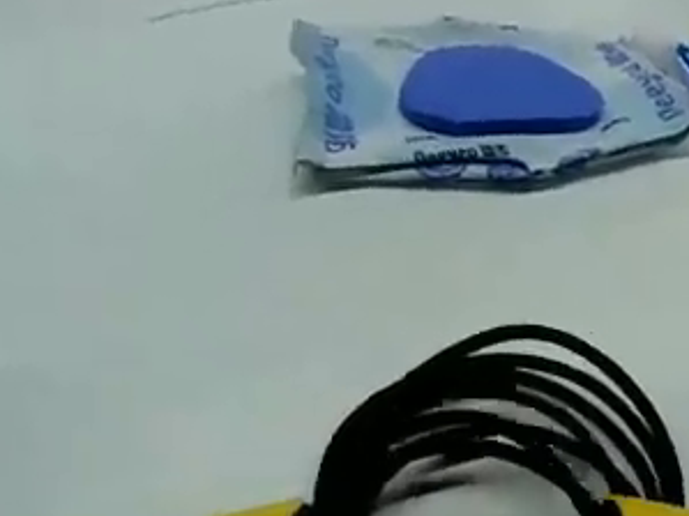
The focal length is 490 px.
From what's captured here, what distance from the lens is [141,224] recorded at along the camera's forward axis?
0.665 feet

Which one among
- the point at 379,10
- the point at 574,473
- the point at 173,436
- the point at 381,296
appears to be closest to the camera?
the point at 574,473

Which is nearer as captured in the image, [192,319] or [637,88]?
[192,319]

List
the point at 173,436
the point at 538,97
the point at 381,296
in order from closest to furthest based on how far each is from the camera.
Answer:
the point at 173,436 < the point at 381,296 < the point at 538,97

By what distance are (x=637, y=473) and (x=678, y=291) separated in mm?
85

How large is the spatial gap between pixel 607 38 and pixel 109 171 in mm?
341

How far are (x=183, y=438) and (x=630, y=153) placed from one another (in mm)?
231

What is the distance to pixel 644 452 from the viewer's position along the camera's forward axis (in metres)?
0.121

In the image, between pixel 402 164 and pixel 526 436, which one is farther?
pixel 402 164

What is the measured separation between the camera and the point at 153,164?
227 mm

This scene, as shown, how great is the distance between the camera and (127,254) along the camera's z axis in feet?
0.633

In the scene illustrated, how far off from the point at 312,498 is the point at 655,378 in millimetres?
123

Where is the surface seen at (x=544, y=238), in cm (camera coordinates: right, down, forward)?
(7.9, -0.9, 18.2)

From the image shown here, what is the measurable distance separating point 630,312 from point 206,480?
0.161 m

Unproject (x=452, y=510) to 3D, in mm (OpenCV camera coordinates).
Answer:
(28, 73, 124)

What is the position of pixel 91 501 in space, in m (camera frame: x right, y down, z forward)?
(-0.090, 0.076, 0.132)

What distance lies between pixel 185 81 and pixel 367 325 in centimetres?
20.1

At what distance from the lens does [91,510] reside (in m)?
0.130

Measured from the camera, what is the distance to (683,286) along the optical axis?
6.40 inches

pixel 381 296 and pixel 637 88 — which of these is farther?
pixel 637 88

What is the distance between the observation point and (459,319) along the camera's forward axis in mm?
163

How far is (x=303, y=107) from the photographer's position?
0.244 metres

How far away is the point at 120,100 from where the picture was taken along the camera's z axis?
0.888ft
